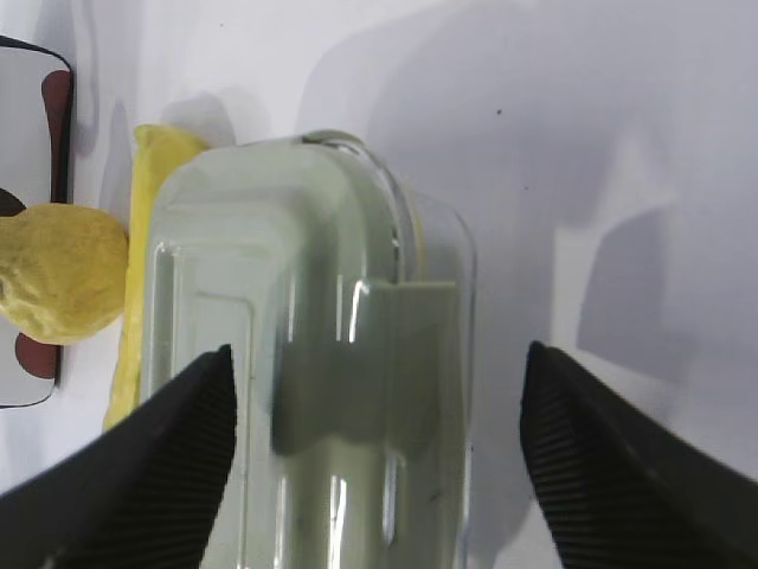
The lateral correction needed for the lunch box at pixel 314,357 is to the left.
